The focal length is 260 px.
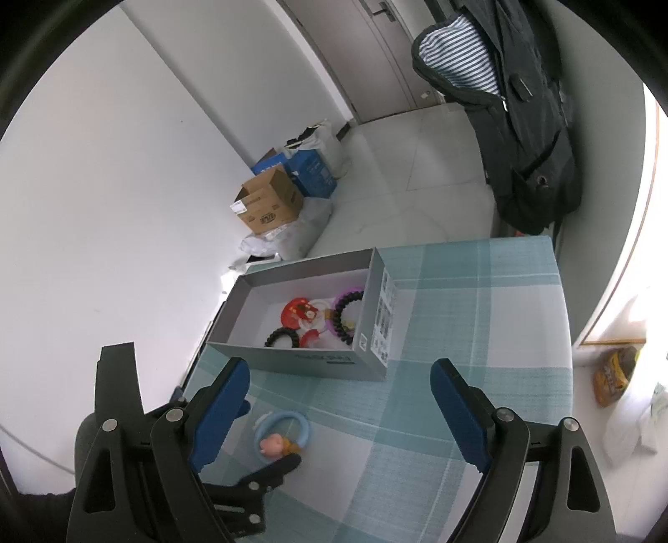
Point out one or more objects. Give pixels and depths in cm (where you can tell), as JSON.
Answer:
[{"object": "dark jacket", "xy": [517, 125], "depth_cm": 23.6}, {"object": "tablecloth", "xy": [467, 317], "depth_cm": 20.0}, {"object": "blue bracelet", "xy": [283, 434]}, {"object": "box", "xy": [309, 359], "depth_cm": 19.4}]

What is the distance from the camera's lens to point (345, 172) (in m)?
1.521

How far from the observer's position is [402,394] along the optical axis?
0.189 metres

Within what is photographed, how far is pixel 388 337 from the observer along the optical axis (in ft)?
0.721

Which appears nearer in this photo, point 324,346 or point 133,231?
point 324,346

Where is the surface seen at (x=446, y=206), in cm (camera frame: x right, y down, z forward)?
(41.7, -32.9, 92.0)

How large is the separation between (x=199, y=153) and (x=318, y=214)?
0.675 m

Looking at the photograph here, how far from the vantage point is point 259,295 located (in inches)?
12.79

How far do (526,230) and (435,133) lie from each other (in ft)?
4.474

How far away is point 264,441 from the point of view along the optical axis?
0.637 feet

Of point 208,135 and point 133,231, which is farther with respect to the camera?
point 208,135

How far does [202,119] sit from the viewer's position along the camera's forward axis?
0.942 meters

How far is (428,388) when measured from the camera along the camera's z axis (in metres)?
0.181

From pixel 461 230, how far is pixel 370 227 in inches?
15.19

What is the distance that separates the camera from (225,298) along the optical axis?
44.11 inches

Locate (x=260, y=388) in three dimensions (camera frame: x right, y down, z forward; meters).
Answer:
(-0.088, 0.108, 0.261)

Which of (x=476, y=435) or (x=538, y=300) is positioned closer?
(x=476, y=435)

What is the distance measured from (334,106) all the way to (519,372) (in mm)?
2520
